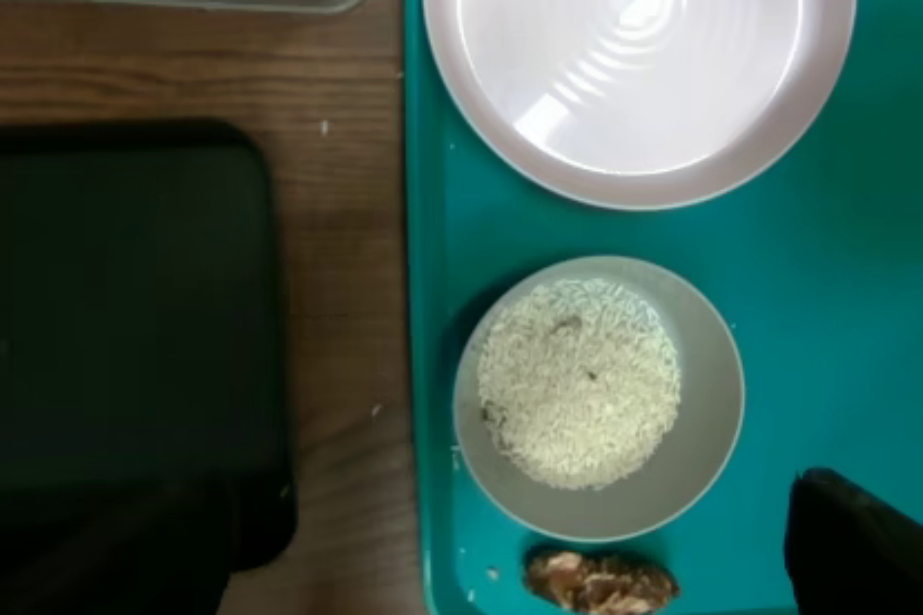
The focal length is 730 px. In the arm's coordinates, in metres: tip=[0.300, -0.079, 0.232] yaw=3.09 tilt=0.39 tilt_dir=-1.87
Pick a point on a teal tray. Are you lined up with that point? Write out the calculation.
Teal tray: pixel (817, 252)
Spot straight below the gripper: (461, 271)
Error right in the picture ≈ 0.169 m
Error up in the picture ≈ 0.009 m
Picture right, in the arm's axes = (cos(yaw), sin(yaw)) = (cos(3.09), sin(3.09)) = (-0.999, 0.052)
Picture up, in the arm's axes = (-sin(yaw), cos(yaw)) = (-0.052, -0.999)
Move = error right · picture right + error up · picture up = 0.169 · (-0.999, 0.052) + 0.009 · (-0.052, -0.999) = (-0.169, 0.000) m
Target = tip + move = (0.300, -0.079) + (-0.169, 0.000) = (0.131, -0.079) m
Length of the move = √((-0.169)² + 0.000²) = 0.169 m
Lined up (within 0.02 m)? 0.169 ≥ 0.02, so no
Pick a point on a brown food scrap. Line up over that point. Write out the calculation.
Brown food scrap: pixel (614, 587)
Spot straight below the gripper: (461, 271)
Error right in the picture ≈ 0.070 m
Error up in the picture ≈ -0.145 m
Picture right, in the arm's axes = (cos(yaw), sin(yaw)) = (cos(3.09), sin(3.09)) = (-0.999, 0.052)
Picture up, in the arm's axes = (-sin(yaw), cos(yaw)) = (-0.052, -0.999)
Move = error right · picture right + error up · picture up = 0.070 · (-0.999, 0.052) + (-0.145) · (-0.052, -0.999) = (-0.062, 0.148) m
Target = tip + move = (0.300, -0.079) + (-0.062, 0.148) = (0.238, 0.069) m
Length of the move = √((-0.062)² + 0.148²) = 0.160 m
Already lined up (within 0.02 m)? 0.160 ≥ 0.02, so no
